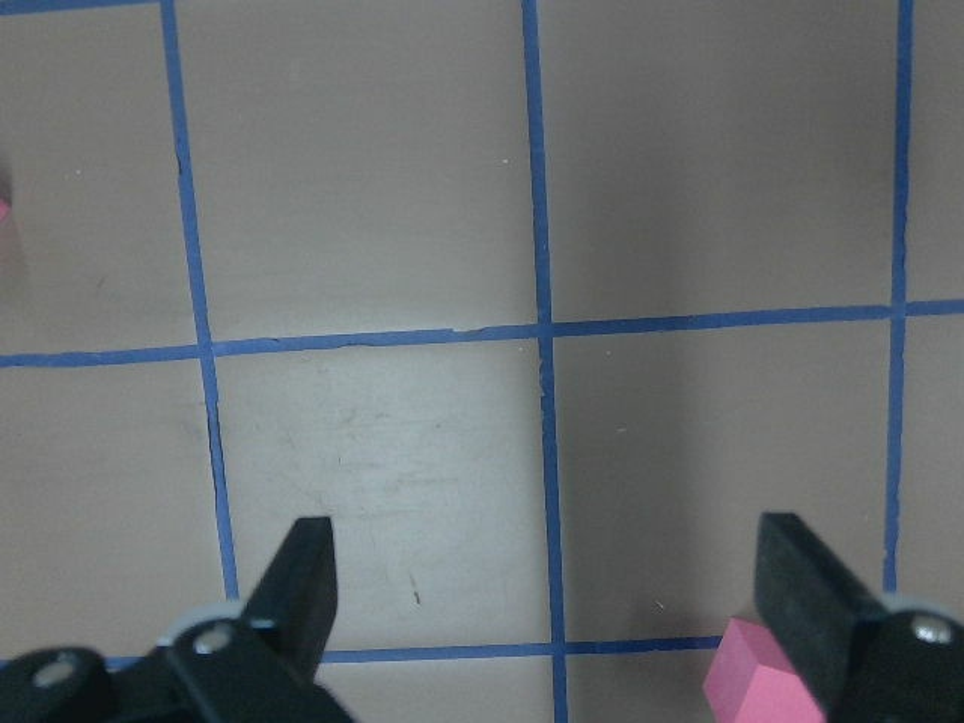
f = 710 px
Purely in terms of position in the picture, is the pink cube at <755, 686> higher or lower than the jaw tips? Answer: Lower
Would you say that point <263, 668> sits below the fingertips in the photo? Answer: Yes
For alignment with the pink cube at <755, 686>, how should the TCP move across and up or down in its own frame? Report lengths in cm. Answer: Right 15.0 cm, down 22.6 cm
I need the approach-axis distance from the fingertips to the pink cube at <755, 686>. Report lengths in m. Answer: Roughly 0.253 m
